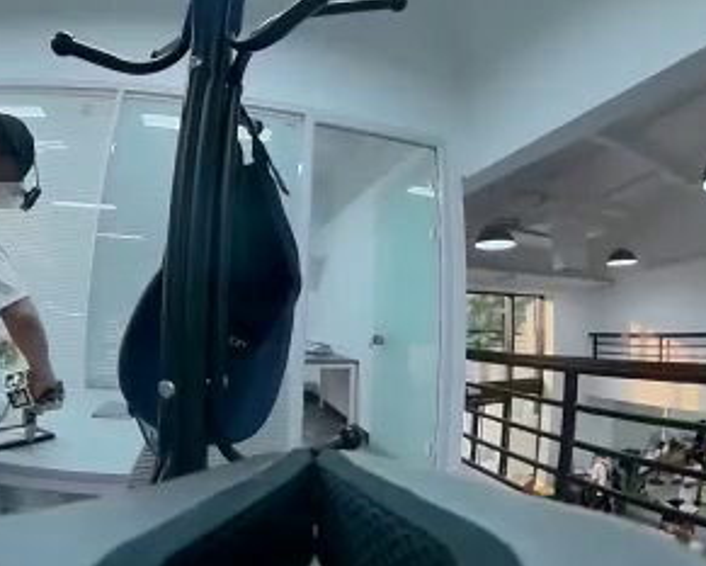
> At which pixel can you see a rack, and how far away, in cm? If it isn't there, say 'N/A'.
(x=195, y=149), 25 centimetres
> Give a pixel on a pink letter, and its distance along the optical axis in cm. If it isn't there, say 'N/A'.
N/A
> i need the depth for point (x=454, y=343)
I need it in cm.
Point (x=454, y=343) sits about 228 centimetres away.
